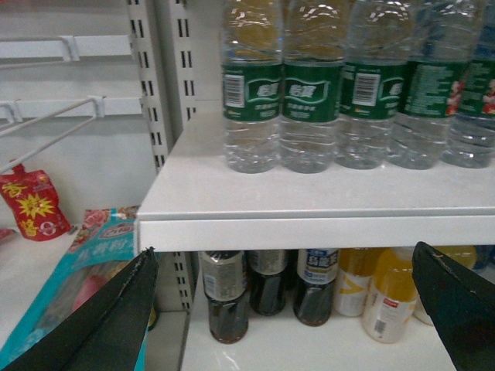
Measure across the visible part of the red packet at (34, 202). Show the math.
Real size ≈ 9.4 cm
Endpoints: (13, 214), (55, 191)
Apparent size = √((55 − 13)² + (214 − 191)²) = 48 px
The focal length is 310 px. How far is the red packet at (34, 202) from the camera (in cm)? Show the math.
Distance from the camera = focal length × real size ÷ apparent size = 310 × 9.4 ÷ 48 = 60.7 cm
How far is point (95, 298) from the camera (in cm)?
7.5
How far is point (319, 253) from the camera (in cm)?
43.6
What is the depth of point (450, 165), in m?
0.367
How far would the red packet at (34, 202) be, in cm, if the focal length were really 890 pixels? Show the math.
Distance from the camera = focal length × real size ÷ apparent size = 890 × 9.4 ÷ 48 = 174.3 cm
